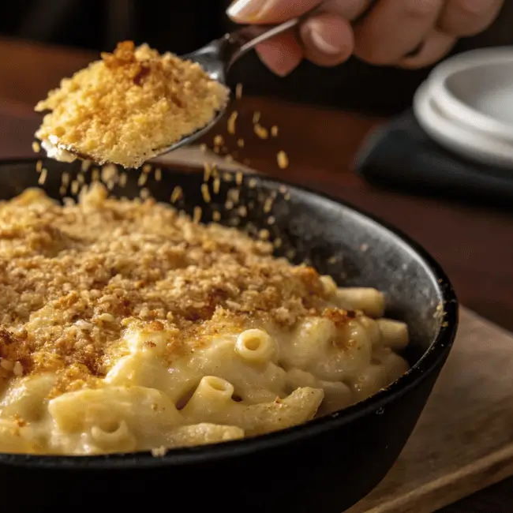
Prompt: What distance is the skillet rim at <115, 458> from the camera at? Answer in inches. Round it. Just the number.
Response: 16

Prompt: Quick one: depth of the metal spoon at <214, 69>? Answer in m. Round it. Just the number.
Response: 0.55

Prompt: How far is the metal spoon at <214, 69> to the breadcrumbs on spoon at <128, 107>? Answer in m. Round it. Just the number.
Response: 0.04

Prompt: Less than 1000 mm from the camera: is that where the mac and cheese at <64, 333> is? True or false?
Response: True

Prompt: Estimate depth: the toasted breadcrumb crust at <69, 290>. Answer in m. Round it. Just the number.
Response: 0.52

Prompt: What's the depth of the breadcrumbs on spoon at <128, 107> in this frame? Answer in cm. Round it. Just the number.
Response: 53

